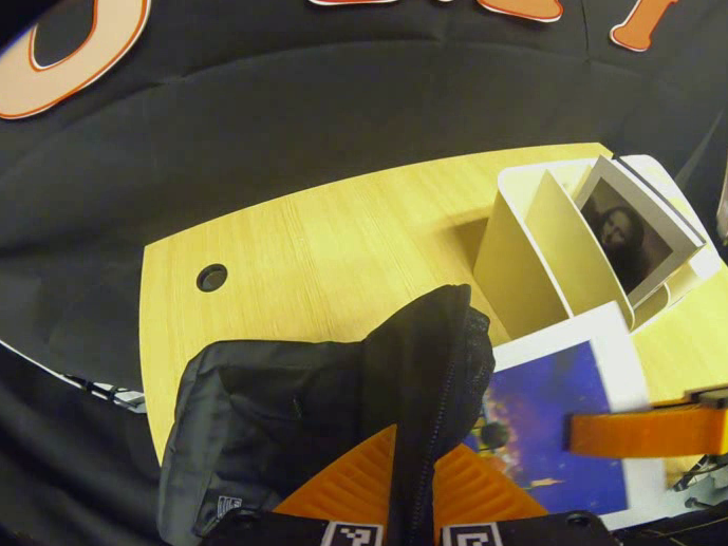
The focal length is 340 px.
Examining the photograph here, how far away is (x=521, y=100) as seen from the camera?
50.3 centimetres

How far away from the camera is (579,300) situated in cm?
36.0

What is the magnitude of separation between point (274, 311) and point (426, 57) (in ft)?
1.533

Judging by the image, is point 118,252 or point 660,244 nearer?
point 660,244

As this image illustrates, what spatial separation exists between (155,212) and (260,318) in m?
0.292

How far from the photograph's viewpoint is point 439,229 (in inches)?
20.98

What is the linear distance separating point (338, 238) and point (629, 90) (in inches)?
29.51

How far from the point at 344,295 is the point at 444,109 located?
1.253 ft

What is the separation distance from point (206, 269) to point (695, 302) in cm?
90.3

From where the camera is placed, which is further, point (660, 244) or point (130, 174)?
point (130, 174)

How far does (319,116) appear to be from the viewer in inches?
17.59

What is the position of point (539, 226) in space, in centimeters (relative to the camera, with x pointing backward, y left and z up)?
(-41.0, -23.5, 7.6)

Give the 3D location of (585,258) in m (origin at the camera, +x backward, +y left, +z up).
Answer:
(-0.331, -0.255, 0.025)

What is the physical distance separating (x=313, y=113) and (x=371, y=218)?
21.6 cm

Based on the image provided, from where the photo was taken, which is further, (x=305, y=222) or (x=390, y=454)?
(x=305, y=222)

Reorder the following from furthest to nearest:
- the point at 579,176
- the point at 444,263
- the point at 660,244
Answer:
the point at 444,263
the point at 579,176
the point at 660,244

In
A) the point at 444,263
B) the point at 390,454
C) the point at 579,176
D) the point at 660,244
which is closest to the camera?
the point at 390,454

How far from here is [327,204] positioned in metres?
0.574

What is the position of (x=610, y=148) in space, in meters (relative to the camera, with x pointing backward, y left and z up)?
(-0.701, -0.667, 0.423)

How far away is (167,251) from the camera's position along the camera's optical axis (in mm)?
545

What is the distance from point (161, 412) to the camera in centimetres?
38.3

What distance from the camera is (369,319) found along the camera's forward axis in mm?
451

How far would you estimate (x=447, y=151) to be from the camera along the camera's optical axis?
0.603 metres
